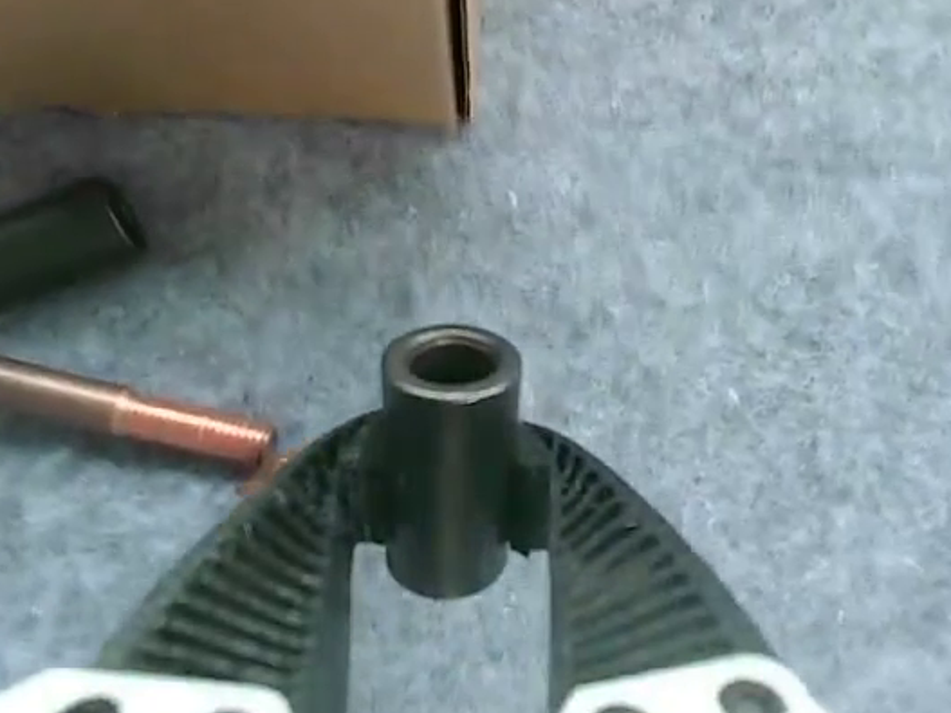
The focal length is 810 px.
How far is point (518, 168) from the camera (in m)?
0.189
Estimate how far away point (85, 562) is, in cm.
16.0
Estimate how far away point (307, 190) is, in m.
0.188
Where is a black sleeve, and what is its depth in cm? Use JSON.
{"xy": [450, 403], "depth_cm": 10.1}
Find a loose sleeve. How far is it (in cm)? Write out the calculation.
Location: (35, 242)
Opposite edges: (24, 203), (57, 289)
Span in the image = sqrt((57 - 24)^2 + (289 - 203)^2) = 92 px
Physical span: about 1.8 cm
Distance from the camera = focal length * physical span / span in the image = 810 * 1.8 / 92 = 15.8 cm
